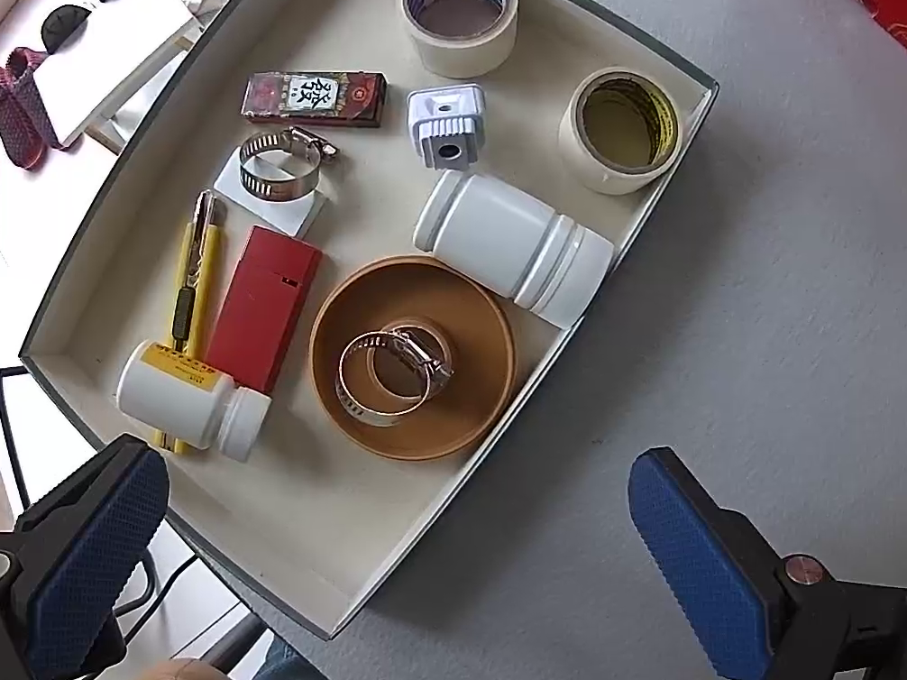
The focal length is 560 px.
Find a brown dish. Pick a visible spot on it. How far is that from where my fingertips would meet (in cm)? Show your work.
Where the fingertips would meet: pixel (399, 441), depth: about 12.9 cm
Brown dish: pixel (484, 335), depth: about 21.9 cm
Ahead = object depth - fingertip depth = 21.9 - 12.9 = 9.0 cm
Right of the fingertips: about 3.4 cm
Down from the fingertips: about -1.8 cm
Distance = sqrt(ahead^2 + right^2 + down^2) = sqrt(9.0^2 + 3.4^2 + (-1.8)^2) = 9.8 cm
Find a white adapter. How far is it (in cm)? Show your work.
Location: (450, 125)
Edges: (407, 127), (483, 127)
Apparent size = 483 - 407 = 76 px
Real size: about 2.8 cm
Distance from the camera = focal length * real size / apparent size = 560 * 2.8 / 76 = 20.6 cm
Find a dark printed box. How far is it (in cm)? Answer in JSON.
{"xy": [316, 98], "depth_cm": 23.6}
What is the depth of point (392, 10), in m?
0.246
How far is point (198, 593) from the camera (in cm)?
82.8
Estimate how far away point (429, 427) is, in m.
0.221
